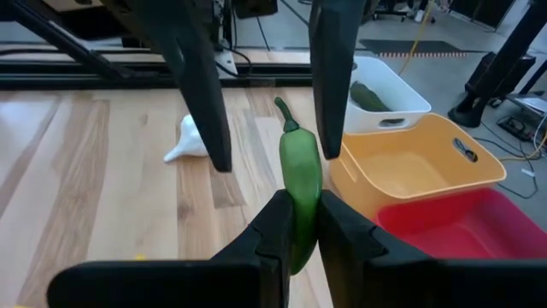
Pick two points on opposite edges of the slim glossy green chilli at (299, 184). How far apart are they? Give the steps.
Real span ~ 1.3 cm
Endpoints: (284, 186), (321, 182)
Span in pixels = sqrt((321 - 284)**2 + (186 - 182)**2) = 37 px
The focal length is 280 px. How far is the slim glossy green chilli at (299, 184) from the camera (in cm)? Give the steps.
Distance from the camera = focal length * real span / span in pixels = 280 * 1.3 / 37 = 9.8 cm
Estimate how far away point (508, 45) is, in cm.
201.4
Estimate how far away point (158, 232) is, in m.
0.307
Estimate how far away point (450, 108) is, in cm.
248.4
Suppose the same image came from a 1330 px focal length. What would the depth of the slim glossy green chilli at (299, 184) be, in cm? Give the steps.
Distance from the camera = focal length * real span / span in pixels = 1330 * 1.3 / 37 = 46.7 cm
